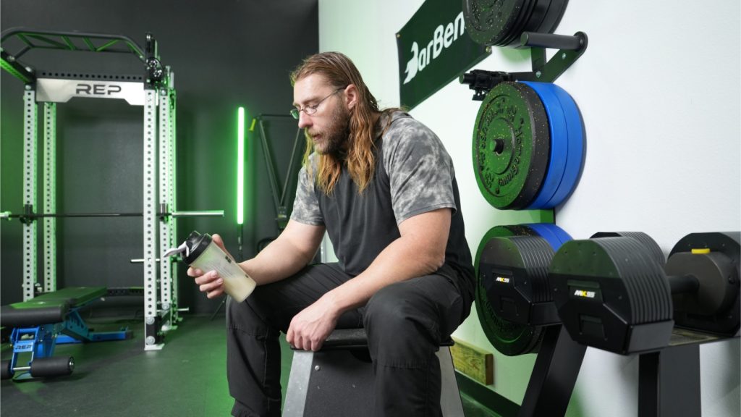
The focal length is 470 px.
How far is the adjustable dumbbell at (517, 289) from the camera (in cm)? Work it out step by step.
Edges: (523, 223), (523, 355)
Physical size ≈ 27.9 cm
Apparent size = 355 − 223 = 132 px
Depth = focal length × physical size / apparent size = 470 × 27.9 / 132 = 99.3 cm
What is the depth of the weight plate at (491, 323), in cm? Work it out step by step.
Edges: (504, 225), (510, 356)
Physical size ≈ 34.7 cm
Apparent size = √((510 − 504)² + (356 − 225)²) = 131 px
Depth = focal length × physical size / apparent size = 470 × 34.7 / 131 = 124.5 cm
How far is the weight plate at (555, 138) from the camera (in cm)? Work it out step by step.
Edges: (546, 83), (547, 208)
Physical size ≈ 30.4 cm
Apparent size = √((547 − 546)² + (208 − 83)²) = 125 px
Depth = focal length × physical size / apparent size = 470 × 30.4 / 125 = 114.3 cm
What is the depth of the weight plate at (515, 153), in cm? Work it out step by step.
Edges: (510, 81), (510, 209)
Physical size ≈ 32.3 cm
Apparent size = 209 − 81 = 128 px
Depth = focal length × physical size / apparent size = 470 × 32.3 / 128 = 118.6 cm
